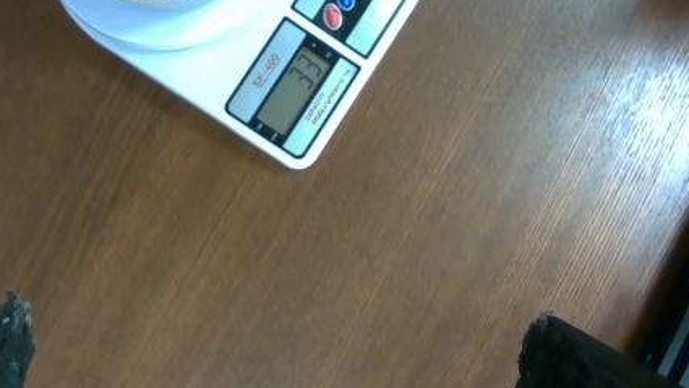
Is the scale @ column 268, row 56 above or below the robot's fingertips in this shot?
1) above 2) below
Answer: 1)
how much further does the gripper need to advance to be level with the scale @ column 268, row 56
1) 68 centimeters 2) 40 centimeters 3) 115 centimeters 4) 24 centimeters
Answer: 4)
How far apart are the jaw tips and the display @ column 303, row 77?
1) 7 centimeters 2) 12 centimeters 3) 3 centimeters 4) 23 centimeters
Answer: 4)
